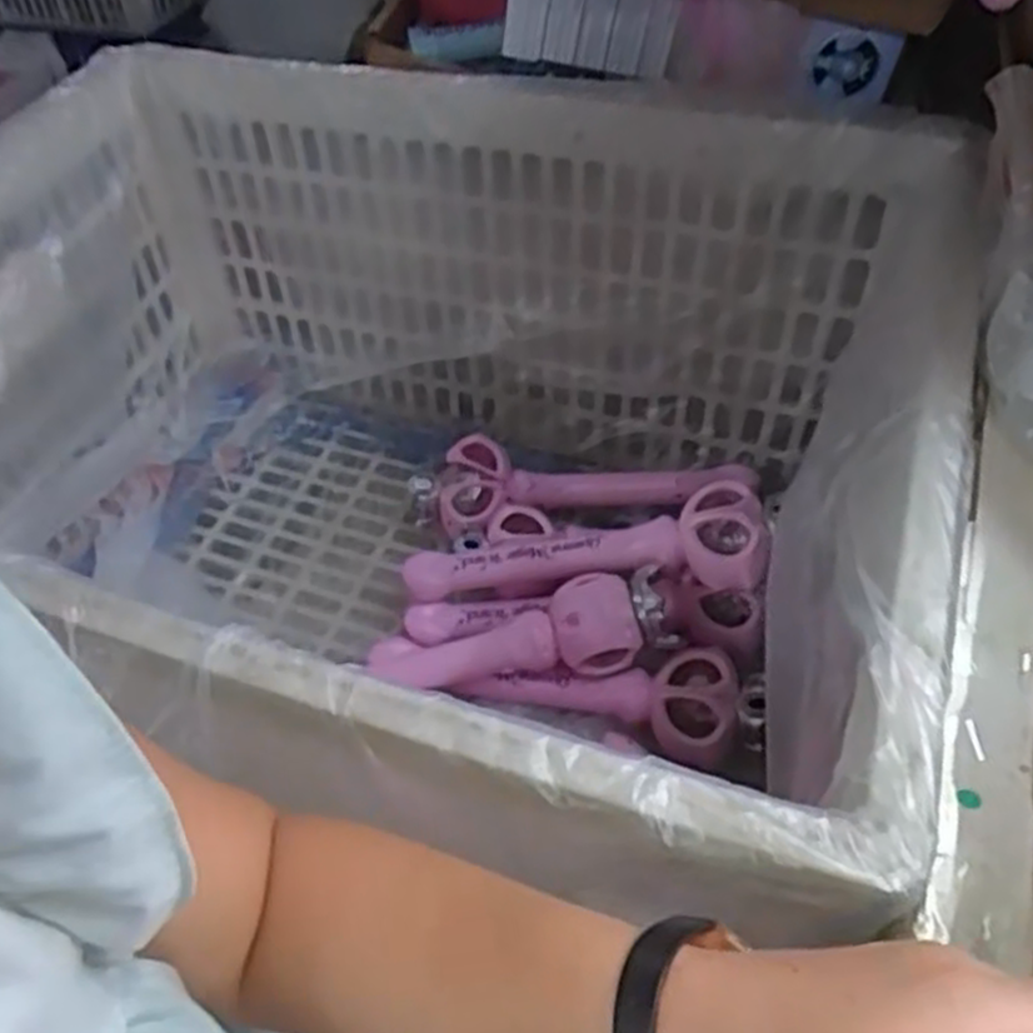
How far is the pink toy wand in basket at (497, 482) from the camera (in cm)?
102.3
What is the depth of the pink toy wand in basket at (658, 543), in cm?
90.0
